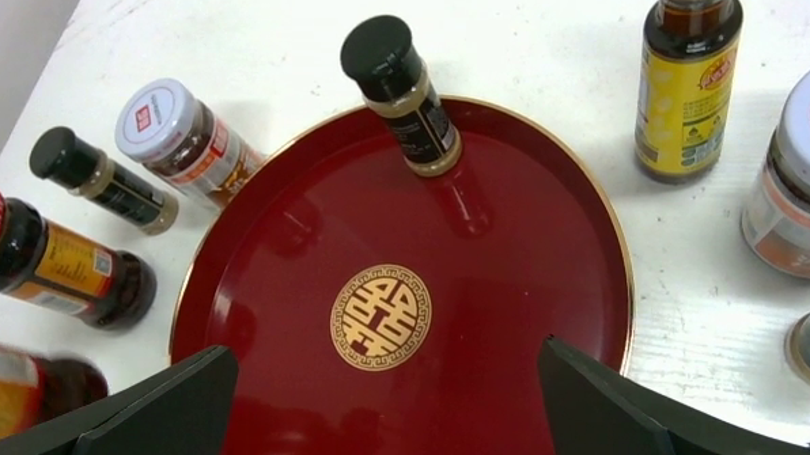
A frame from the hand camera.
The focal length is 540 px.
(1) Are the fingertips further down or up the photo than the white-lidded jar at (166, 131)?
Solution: Down
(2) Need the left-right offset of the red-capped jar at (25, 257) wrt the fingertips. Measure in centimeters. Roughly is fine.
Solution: Left: 24 cm
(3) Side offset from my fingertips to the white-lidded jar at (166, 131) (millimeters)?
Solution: Left: 147 mm
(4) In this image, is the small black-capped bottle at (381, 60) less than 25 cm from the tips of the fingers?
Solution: Yes
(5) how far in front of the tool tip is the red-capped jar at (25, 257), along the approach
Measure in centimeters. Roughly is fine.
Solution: 15 cm
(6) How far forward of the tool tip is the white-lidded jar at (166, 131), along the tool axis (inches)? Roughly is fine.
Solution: 9 in
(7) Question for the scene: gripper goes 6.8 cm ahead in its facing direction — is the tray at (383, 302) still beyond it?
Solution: Yes
